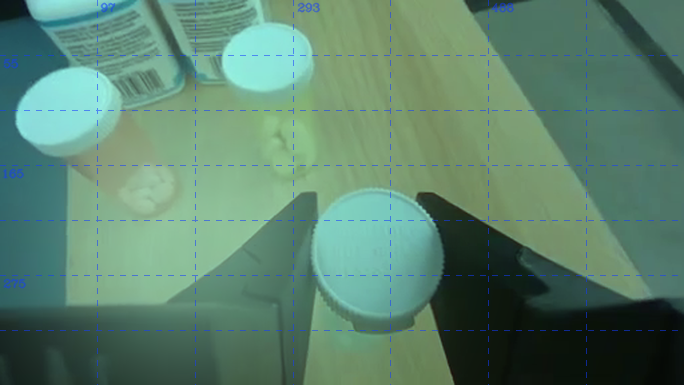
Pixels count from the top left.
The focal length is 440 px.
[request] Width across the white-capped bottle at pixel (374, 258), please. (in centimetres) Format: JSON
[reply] {"answer_cm": 2.6}
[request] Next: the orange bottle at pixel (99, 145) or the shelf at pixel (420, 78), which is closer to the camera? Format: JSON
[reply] {"answer": "orange bottle"}
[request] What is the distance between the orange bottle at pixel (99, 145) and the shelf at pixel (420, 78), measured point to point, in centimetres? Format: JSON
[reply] {"answer_cm": 13.1}
